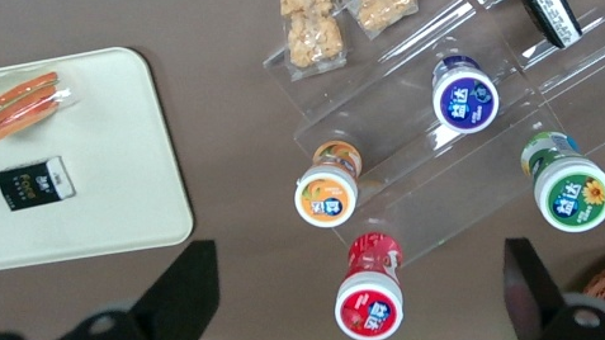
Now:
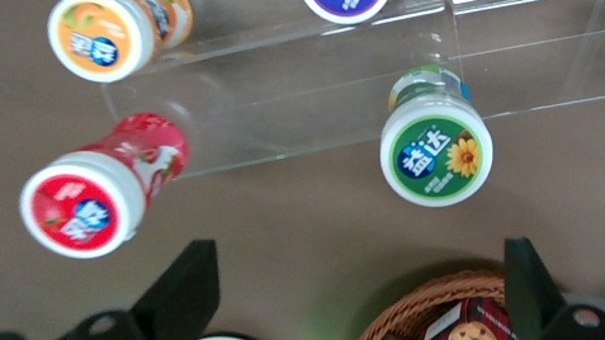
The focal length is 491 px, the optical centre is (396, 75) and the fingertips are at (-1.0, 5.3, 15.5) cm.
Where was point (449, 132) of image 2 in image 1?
[578, 181]
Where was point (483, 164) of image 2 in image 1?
out of view
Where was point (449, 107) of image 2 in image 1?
[572, 166]
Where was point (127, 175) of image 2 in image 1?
[386, 279]
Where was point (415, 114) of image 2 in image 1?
[553, 178]
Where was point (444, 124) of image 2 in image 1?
[574, 178]
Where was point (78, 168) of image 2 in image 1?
[360, 285]
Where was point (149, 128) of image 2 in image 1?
[375, 244]
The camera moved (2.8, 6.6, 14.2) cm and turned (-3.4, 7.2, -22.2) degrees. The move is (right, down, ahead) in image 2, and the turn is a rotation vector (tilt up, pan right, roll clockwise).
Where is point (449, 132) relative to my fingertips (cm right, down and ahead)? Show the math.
Match in image 1: (578, 181)
Lens distortion: small
Corrected for the turn = (578, 181) rotated by (3.4, -7.2, 22.2) degrees = (465, 195)
Parallax in y = 195 - 132 = 63 px
Pixels from centre = 195 - 75 = 120 px
Depth = (focal length · move down - pixels from centre · move ahead) / parallax = (491 · 6.6 - 120 · 14.2) / 63 = (3240.6 - 1704) / 63 = 1536.6 / 63 = 24.4 cm
Right of the camera = (x - centre x) · depth / focal length = (449 - 396) · 24.4 / 491 = 2.6 cm
Down from the camera = (y - centre y) · depth / focal length = (132 - 75) · 24.4 / 491 = 2.8 cm
Offset = (right, down, depth) - fingertips = (2.6, 2.8, 24.4) - (-1.0, 5.3, 15.5) = (3.6, -2.5, 8.9) cm
Between the fingers? no
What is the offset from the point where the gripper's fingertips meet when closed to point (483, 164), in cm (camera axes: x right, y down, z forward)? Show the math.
Match in image 1: out of view, so can't triangulate
Estimated depth ≈ 24.0 cm
Right of the camera = (x - centre x) · depth / focal length = (483 - 396) · 24.0 / 491 = 4.3 cm
Down from the camera = (y - centre y) · depth / focal length = (164 - 75) · 24.0 / 491 = 4.4 cm
Offset = (right, down, depth) - fingertips = (4.3, 4.4, 24.0) - (-1.0, 5.3, 15.5) = (5.3, -0.9, 8.5) cm
Between the fingers? no
